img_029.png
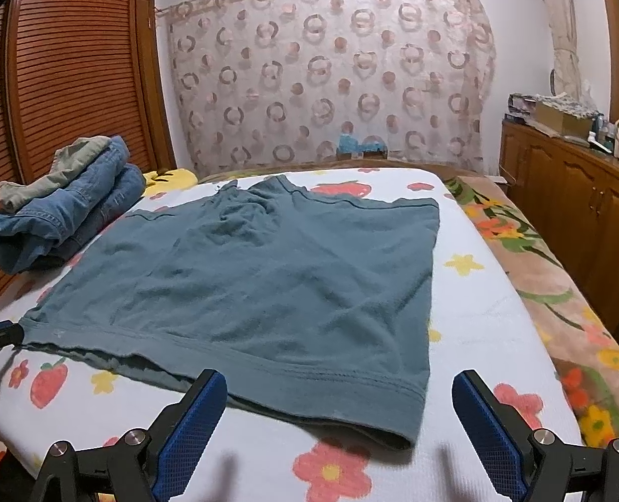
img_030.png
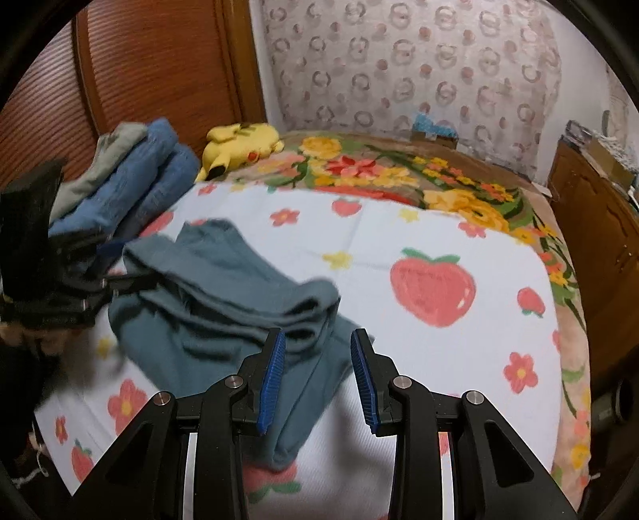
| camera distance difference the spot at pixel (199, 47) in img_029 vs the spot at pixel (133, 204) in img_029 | 4.2 ft |
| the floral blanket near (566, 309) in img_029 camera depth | 1.6 ft |
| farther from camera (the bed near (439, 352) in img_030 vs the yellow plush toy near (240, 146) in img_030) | the yellow plush toy |
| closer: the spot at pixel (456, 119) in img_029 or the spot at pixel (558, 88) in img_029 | the spot at pixel (558, 88) in img_029 |
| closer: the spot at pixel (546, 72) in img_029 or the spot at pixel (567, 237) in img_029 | the spot at pixel (567, 237) in img_029 |
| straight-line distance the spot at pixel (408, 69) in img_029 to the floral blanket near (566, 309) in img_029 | 5.8 ft |
